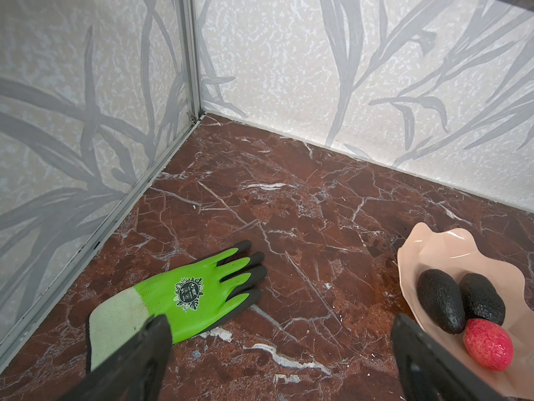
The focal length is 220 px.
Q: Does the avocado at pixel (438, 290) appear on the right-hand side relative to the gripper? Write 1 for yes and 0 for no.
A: 1
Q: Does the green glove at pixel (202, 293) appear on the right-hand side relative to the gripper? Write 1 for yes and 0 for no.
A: 0
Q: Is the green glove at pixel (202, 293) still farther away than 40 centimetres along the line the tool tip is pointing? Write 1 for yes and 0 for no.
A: 0
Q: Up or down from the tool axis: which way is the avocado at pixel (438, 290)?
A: Down.
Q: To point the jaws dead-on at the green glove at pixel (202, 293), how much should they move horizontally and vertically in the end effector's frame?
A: 0.110 metres to the left, 0.172 metres down.
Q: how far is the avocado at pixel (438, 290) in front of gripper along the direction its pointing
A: Around 0.200 metres.
